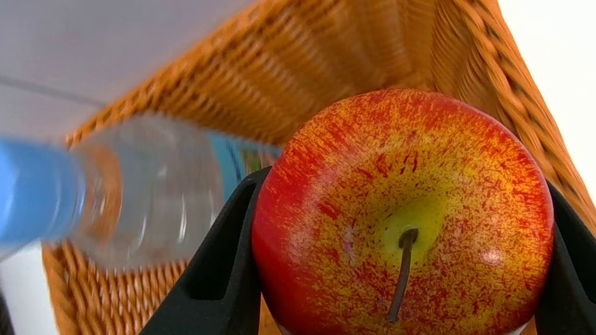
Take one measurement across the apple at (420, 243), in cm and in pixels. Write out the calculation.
Actual size ~ 7.0 cm
Edge pixels: (253, 224), (549, 259)
Apparent size = sqrt((549 - 253)**2 + (259 - 224)**2) = 298 px
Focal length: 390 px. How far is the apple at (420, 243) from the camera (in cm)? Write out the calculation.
Distance from the camera = focal length * actual size / apparent size = 390 * 7.0 / 298 = 9.2 cm
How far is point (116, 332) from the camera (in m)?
0.256
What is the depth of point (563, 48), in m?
0.244
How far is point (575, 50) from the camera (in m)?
0.242
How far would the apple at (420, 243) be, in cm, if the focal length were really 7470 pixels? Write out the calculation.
Distance from the camera = focal length * actual size / apparent size = 7470 * 7.0 / 298 = 175.5 cm
